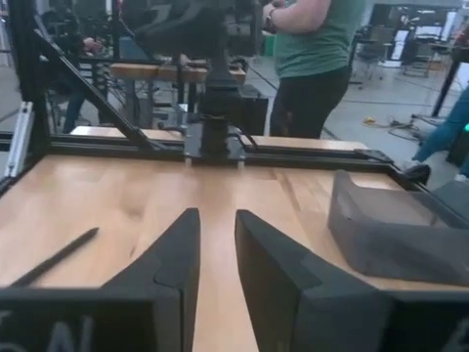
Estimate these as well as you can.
What's the left-right and up-down distance between where the gripper is pointing and the black pen at pixel column 54, row 259, in centimetres? Answer in a sentence. Answer: The sideways and vertical offset from the gripper's axis to the black pen at pixel column 54, row 259 is 17.5 cm to the left and 17.2 cm down.
What's the left-right separation from the fingertips to the grey tray at pixel column 406, row 230, in centimetres? Answer in a sentence. Answer: The off-center distance of the grey tray at pixel column 406, row 230 from the gripper centerline is 22.9 cm to the right.
How big a vertical shift, in the gripper frame, aims the gripper at the grey tray at pixel column 406, row 230, in centimetres? Answer in a sentence. Answer: In the gripper frame, the vertical correction needed to align with the grey tray at pixel column 406, row 230 is 12.5 cm down.
tcp to the black pen at pixel column 54, row 259 along the approach axis, how far
(in centimetres) Answer in a sentence. Answer: In the pointing direction, the distance still to close between the jaws and the black pen at pixel column 54, row 259 is 22.2 cm.
